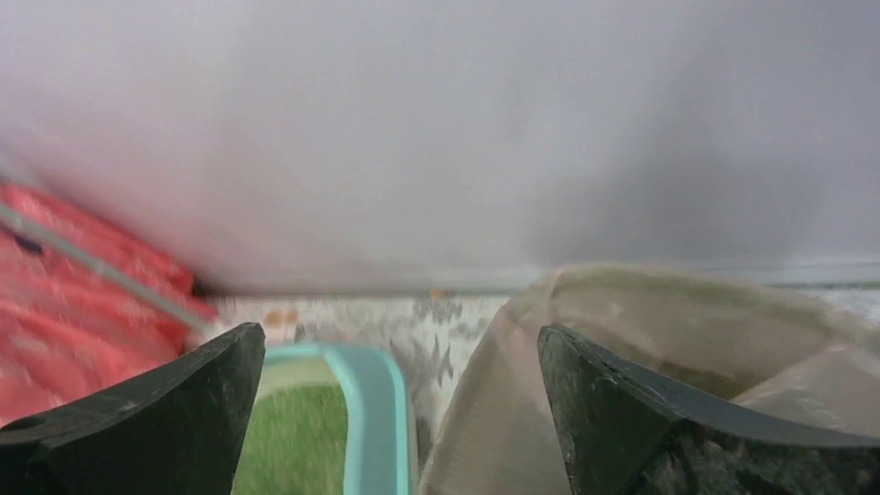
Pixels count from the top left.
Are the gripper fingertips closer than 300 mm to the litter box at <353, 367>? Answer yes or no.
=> no
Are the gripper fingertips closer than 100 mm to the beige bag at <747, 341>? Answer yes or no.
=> no
